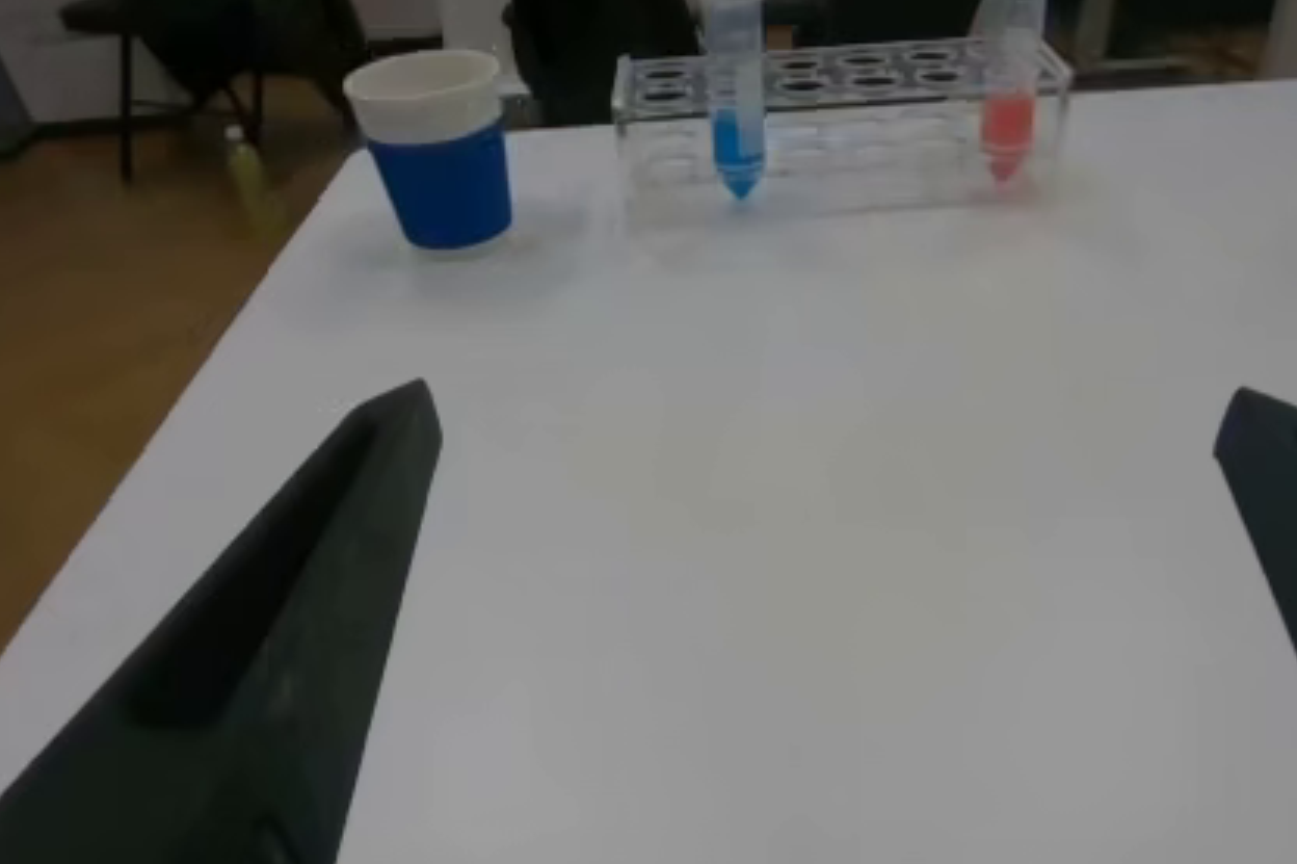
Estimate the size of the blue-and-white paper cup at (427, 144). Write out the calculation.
Physical size: about 10.3 cm
Edges: (419, 55), (438, 251)
Apparent size = sqrt((438 - 419)^2 + (251 - 55)^2) = 197 px
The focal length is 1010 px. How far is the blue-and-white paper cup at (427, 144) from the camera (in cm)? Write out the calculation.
Distance = focal length * physical size / apparent size = 1010 * 10.3 / 197 = 52.8 cm
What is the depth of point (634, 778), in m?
0.29
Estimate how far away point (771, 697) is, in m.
0.31
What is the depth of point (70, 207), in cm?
243.9
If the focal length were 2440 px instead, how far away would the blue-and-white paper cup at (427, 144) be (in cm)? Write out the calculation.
Distance = focal length * physical size / apparent size = 2440 * 10.3 / 197 = 127.6 cm
